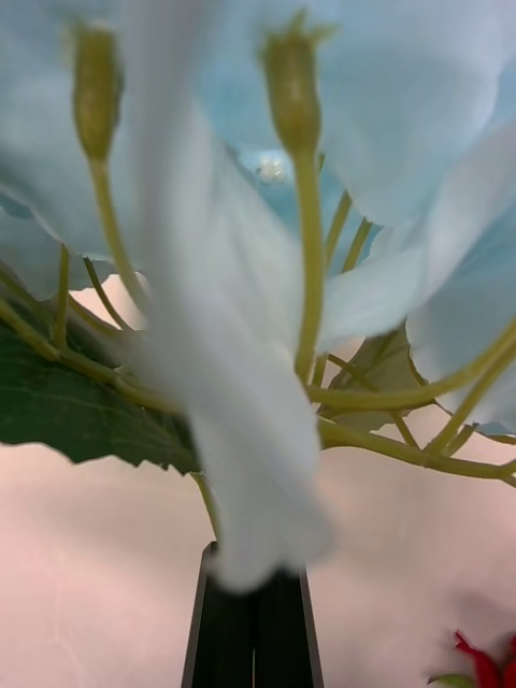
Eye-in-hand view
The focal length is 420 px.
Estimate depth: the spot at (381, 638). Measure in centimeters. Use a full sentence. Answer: Along the camera's viewing axis, the spot at (381, 638) is 18.3cm out.
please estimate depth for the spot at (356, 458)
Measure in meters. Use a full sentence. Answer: The spot at (356, 458) is at a depth of 0.194m.
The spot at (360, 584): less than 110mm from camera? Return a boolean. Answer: False
